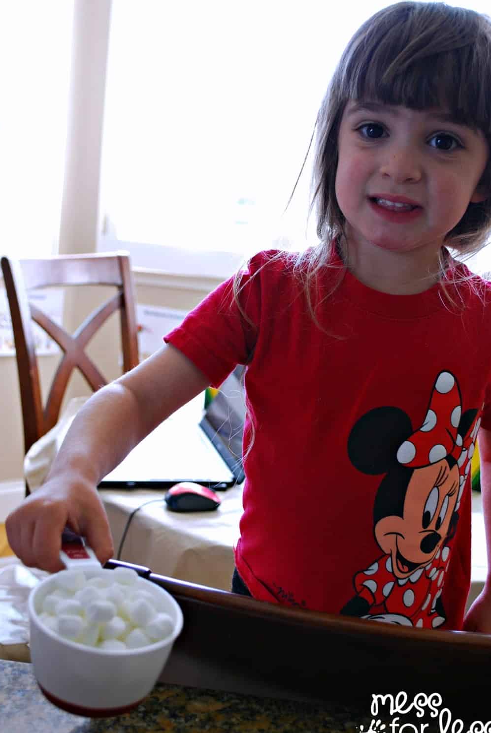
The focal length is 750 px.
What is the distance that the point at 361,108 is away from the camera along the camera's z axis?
0.77 m

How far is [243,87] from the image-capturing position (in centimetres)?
271

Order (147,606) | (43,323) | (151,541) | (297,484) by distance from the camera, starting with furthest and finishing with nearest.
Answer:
(43,323) → (151,541) → (297,484) → (147,606)

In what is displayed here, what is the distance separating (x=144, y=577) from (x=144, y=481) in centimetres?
86

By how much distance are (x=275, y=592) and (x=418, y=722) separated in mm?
316

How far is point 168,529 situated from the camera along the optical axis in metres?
1.22

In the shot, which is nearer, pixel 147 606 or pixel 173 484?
pixel 147 606

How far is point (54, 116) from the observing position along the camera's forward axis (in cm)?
261

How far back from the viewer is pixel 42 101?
2.58 m

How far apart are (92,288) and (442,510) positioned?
2.13 metres

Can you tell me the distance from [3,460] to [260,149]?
1.45m

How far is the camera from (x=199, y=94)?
2694mm

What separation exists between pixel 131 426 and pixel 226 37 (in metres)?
2.30

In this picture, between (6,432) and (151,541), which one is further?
(6,432)

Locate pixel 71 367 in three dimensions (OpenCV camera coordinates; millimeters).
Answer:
(-493, 4, 2143)

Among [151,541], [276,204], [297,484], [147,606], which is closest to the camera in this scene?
[147,606]

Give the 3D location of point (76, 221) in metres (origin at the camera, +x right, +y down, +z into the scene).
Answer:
(-0.61, -0.52, 2.71)

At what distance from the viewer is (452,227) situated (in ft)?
2.60

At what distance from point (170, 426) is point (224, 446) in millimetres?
194

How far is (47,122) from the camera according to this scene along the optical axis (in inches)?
103

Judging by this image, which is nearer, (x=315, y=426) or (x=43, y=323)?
(x=315, y=426)

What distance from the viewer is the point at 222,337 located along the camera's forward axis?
0.79m

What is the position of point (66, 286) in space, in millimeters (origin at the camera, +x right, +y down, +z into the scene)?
(-629, -282, 2657)
